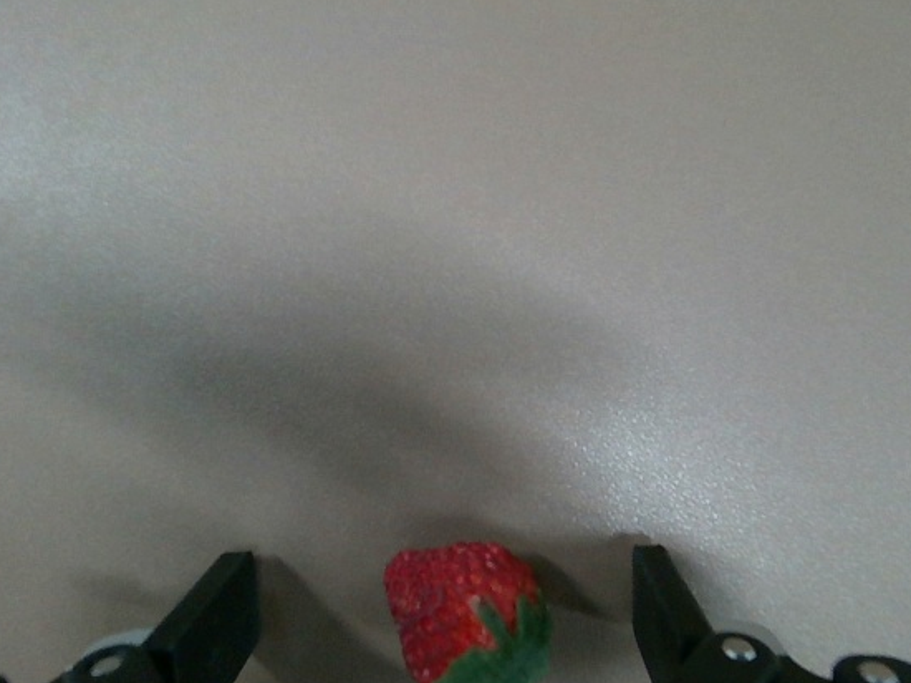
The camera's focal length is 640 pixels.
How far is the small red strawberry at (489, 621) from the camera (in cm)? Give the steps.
True span ≈ 2.9 cm
Endpoints: (403, 647), (546, 605)
Span in the image = sqrt((546 - 403)^2 + (647 - 605)^2) = 149 px
Distance from the camera = focal length * true span / span in the image = 640 * 2.9 / 149 = 12.5 cm
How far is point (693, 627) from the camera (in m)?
0.115
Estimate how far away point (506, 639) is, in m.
0.122
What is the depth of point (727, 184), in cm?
15.7
